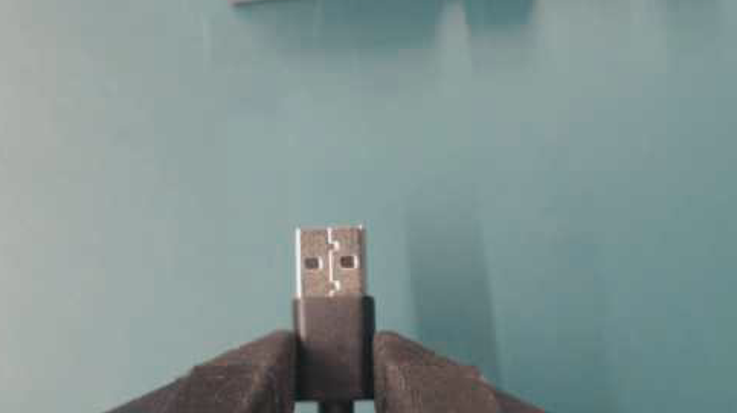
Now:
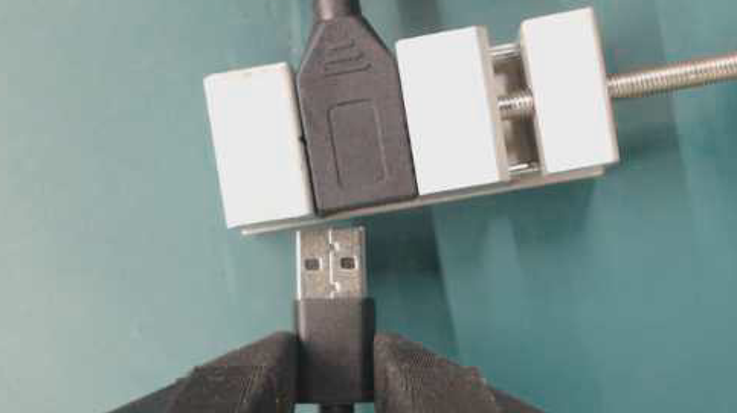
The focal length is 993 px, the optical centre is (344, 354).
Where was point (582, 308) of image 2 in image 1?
[536, 65]
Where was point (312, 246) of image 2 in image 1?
moved
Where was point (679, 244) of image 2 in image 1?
[627, 14]
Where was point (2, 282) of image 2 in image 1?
[31, 11]
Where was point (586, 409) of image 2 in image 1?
[533, 154]
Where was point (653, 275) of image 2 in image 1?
[602, 39]
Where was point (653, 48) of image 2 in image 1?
out of view
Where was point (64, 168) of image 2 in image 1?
out of view
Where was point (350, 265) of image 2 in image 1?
moved
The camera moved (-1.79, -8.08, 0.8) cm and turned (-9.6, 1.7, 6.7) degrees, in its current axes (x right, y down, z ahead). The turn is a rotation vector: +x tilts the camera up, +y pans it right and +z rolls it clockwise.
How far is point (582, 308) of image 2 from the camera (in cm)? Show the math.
Match in image 1: (536, 65)
Lens distortion: small
Corrected for the turn = (536, 65) rotated by (9.6, -1.7, -6.7) degrees = (470, -145)
Parallax in y = -145 - 308 = -453 px
Pixels from centre = -145 - 354 = -499 px
Depth = (focal length * move down - pixels from centre * move ahead) / parallax = (993 * (-8.08) - (-499) * 0.8) / (-453) = (-8023.44 - (-399.2)) / (-453) = -7624.24 / (-453) = 16.8 cm
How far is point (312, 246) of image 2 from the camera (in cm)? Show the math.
Match in image 1: it moved, so can't triangulate
Estimated depth ~ 16.4 cm
